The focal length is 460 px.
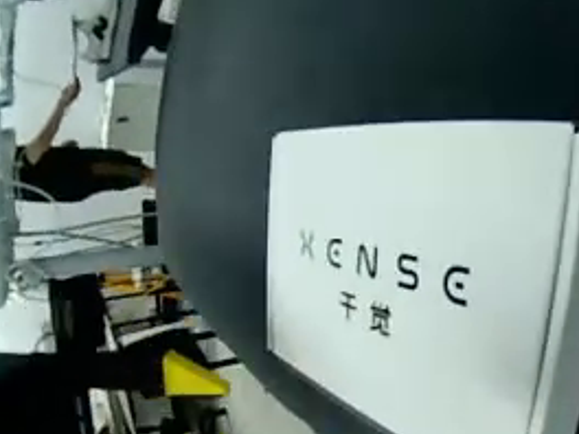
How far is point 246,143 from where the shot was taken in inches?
16.99

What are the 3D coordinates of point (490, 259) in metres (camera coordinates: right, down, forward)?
(0.071, 0.015, 0.153)

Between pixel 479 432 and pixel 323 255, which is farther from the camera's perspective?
pixel 323 255

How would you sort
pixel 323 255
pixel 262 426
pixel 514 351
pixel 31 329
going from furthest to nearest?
pixel 31 329 → pixel 262 426 → pixel 323 255 → pixel 514 351

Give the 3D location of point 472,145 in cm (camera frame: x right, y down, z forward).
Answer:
(6.7, -2.8, 16.0)

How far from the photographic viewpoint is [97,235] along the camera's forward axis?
6.702 feet

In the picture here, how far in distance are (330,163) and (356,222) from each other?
38 millimetres

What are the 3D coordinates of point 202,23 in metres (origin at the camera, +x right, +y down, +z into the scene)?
(-0.130, -0.258, 0.578)

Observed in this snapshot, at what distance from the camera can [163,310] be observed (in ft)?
8.774

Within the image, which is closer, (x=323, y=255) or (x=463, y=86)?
(x=463, y=86)

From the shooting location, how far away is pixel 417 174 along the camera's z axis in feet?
0.607

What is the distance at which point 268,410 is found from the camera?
2.229 m

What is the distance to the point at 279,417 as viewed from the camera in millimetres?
2128

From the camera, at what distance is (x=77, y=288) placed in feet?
6.516

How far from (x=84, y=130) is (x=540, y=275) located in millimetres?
3057

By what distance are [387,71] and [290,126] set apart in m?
0.115

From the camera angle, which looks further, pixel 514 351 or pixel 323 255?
pixel 323 255

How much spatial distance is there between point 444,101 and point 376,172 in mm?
56

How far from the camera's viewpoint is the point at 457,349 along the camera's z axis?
0.541 ft

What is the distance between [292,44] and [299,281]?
0.199 m

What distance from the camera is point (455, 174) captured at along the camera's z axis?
0.550 ft

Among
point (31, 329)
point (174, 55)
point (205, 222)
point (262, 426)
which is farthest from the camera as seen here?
point (31, 329)

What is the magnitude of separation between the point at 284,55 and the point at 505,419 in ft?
1.052
